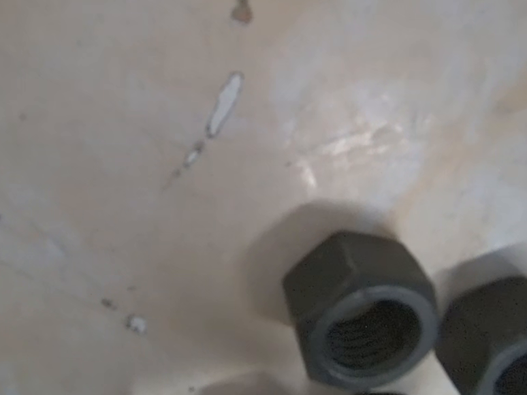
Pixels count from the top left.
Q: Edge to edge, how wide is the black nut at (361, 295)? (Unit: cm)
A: 2.3 centimetres
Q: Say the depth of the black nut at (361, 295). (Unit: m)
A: 0.071 metres
